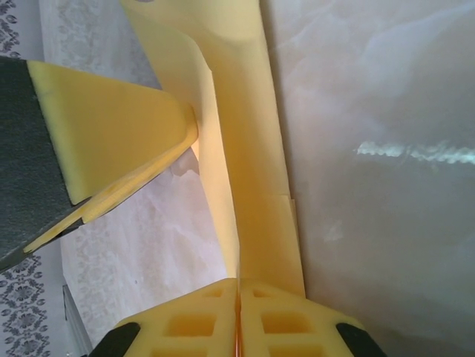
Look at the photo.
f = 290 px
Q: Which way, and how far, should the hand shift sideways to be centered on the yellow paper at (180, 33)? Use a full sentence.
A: The left/right displacement of the yellow paper at (180, 33) relative to the tool tip is 2.1cm left.
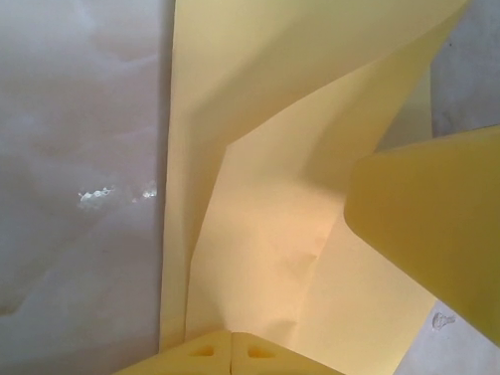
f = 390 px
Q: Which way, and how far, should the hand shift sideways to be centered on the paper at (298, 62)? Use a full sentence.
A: The left/right displacement of the paper at (298, 62) relative to the tool tip is 1.7cm right.
